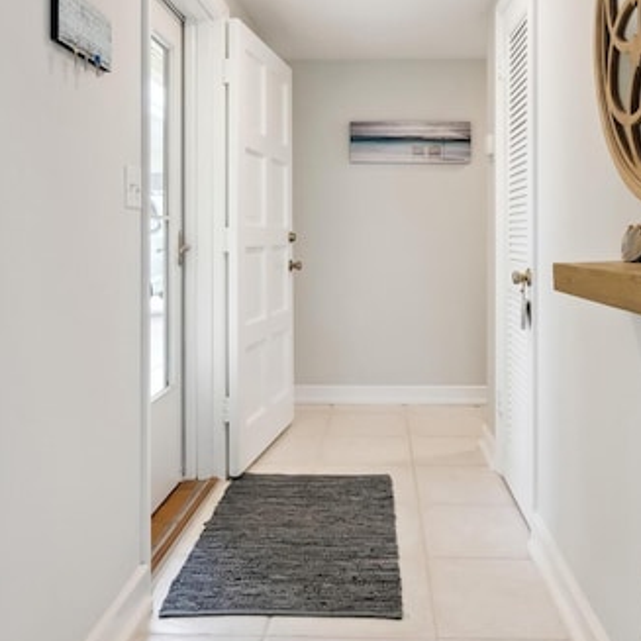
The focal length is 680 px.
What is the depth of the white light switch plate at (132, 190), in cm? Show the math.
Edges: (132, 164), (133, 209)
Real size ≈ 13.0 cm
Apparent size = √((133 − 132)² + (209 − 164)²) = 45 px
Depth = focal length × real size ÷ apparent size = 680 × 13.0 ÷ 45 = 196.4 cm
